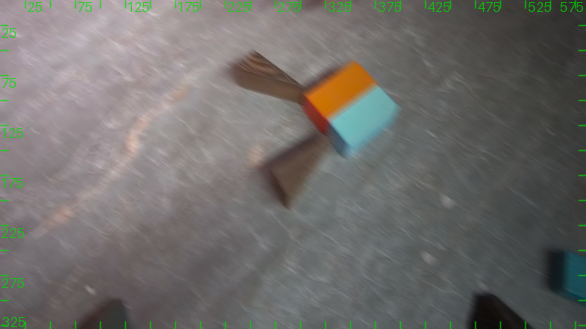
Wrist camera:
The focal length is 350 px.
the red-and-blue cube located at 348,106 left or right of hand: right
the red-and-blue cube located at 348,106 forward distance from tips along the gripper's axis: 21.2 cm
